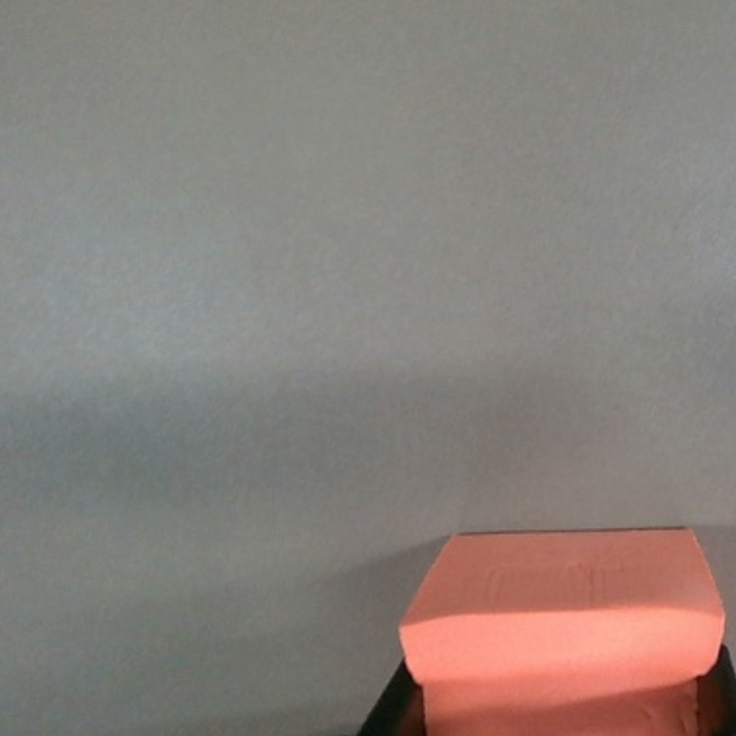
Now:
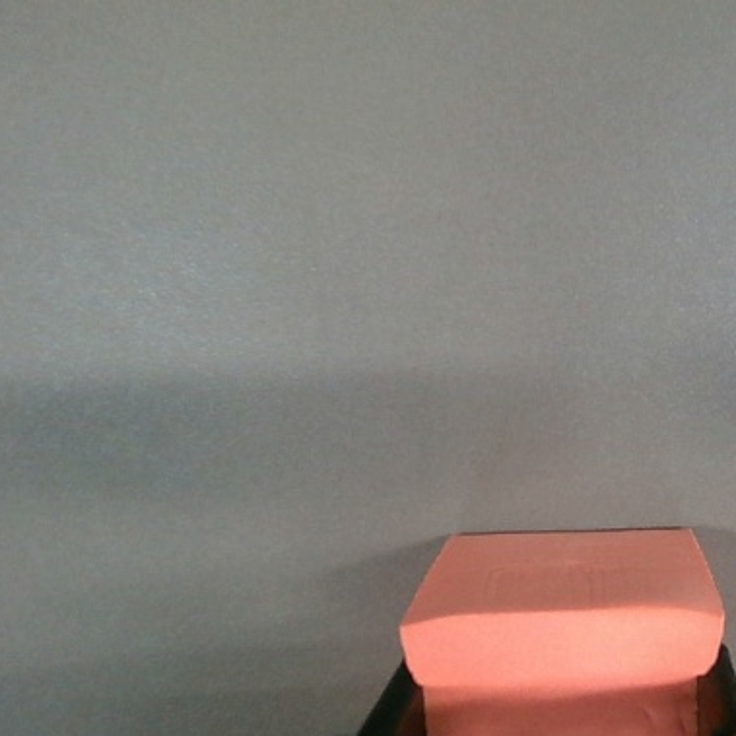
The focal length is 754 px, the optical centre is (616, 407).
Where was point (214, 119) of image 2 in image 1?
[154, 201]
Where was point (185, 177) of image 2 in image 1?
[130, 261]
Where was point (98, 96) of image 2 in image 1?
[37, 187]
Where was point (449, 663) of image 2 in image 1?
moved
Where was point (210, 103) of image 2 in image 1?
[149, 185]
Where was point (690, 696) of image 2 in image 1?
on the gripper
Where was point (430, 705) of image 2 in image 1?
on the gripper
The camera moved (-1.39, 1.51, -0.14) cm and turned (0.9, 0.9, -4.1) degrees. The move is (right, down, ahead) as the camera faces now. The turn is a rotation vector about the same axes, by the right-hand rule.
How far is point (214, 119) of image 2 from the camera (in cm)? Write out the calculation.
In image 1: (154, 201)
Lens distortion: small
With the camera's turn undone = (154, 201) rotated by (-0.9, -0.9, 4.1) degrees = (155, 179)
Disparity in y = 179 - 119 = 60 px
Pixels from centre = 179 - 407 = -228 px
Depth = (focal length * move down - pixels from centre * move ahead) / disparity = (754 * 1.51 - (-228) * (-0.14)) / 60 = (1138.54 - 31.92) / 60 = 1106.62 / 60 = 18.4 cm
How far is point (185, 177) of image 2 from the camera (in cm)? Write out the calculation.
In image 1: (130, 261)
Lens distortion: small
With the camera's turn undone = (130, 261) rotated by (-0.9, -0.9, 4.1) degrees = (126, 237)
Disparity in y = 237 - 177 = 60 px
Pixels from centre = 237 - 407 = -170 px
Depth = (focal length * move down - pixels from centre * move ahead) / disparity = (754 * 1.51 - (-170) * (-0.14)) / 60 = (1138.54 - 23.8) / 60 = 1114.74 / 60 = 18.6 cm
